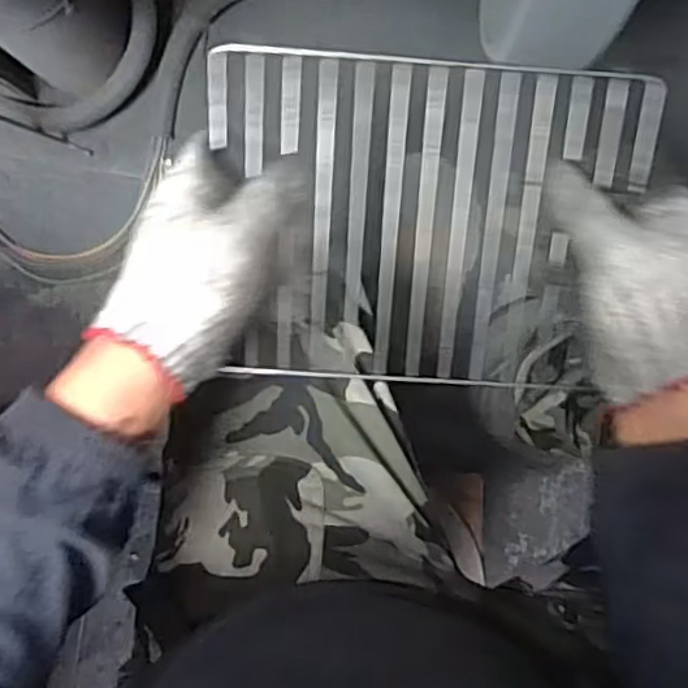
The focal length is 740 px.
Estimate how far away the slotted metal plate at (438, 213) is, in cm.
43.9
